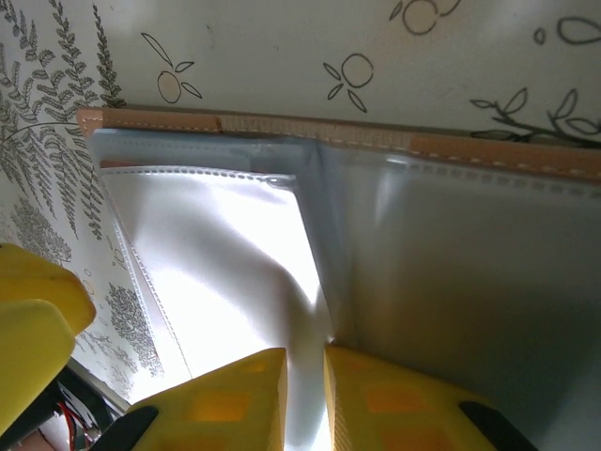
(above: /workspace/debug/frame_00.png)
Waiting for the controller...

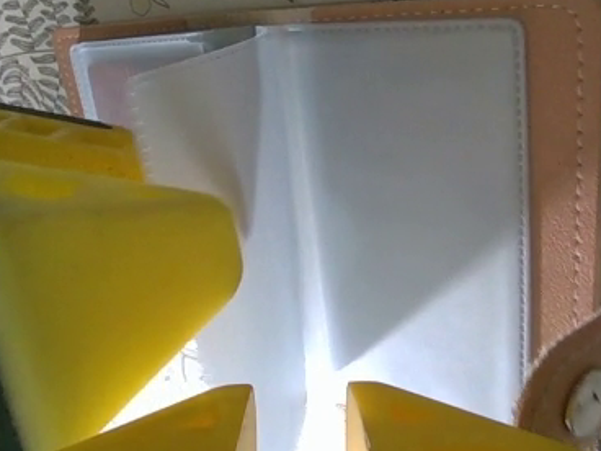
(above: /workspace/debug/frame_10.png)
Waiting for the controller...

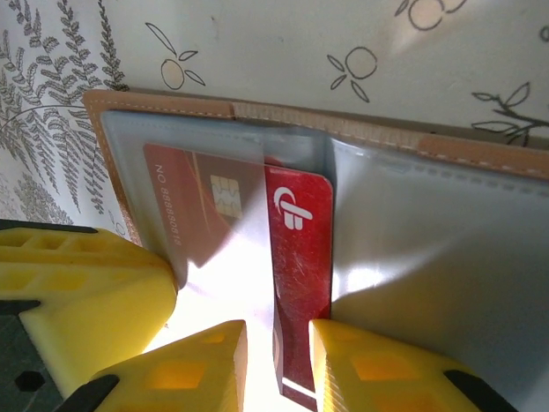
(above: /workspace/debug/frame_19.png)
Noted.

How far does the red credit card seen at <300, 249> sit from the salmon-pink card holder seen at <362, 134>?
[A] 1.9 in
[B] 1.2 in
B
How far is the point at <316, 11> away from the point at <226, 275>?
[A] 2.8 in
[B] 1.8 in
A
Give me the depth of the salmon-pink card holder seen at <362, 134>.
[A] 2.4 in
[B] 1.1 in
A
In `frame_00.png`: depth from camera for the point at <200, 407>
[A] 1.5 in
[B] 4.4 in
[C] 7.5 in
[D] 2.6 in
D
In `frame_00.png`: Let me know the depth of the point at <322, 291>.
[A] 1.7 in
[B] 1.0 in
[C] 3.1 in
C
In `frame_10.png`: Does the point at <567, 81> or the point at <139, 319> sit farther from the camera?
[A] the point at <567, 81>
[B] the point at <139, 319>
A
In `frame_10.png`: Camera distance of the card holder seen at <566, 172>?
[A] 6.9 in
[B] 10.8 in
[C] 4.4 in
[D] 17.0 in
C
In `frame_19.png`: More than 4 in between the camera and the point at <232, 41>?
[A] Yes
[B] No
B
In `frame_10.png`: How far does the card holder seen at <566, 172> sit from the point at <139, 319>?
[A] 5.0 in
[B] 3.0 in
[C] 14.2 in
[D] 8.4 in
B
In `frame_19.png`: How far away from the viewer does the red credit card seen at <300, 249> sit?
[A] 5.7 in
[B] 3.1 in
B
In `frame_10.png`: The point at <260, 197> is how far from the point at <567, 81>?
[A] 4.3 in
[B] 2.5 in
B
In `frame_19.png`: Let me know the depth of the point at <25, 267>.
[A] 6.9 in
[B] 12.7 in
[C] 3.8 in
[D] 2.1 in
C
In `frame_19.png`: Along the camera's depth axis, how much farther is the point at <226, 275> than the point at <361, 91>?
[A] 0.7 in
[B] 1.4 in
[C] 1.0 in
B
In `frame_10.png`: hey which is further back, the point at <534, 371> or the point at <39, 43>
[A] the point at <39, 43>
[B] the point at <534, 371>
A
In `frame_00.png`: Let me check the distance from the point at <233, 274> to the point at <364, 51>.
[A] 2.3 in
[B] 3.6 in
A
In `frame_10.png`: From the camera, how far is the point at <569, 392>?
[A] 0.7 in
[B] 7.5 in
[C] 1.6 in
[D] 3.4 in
D
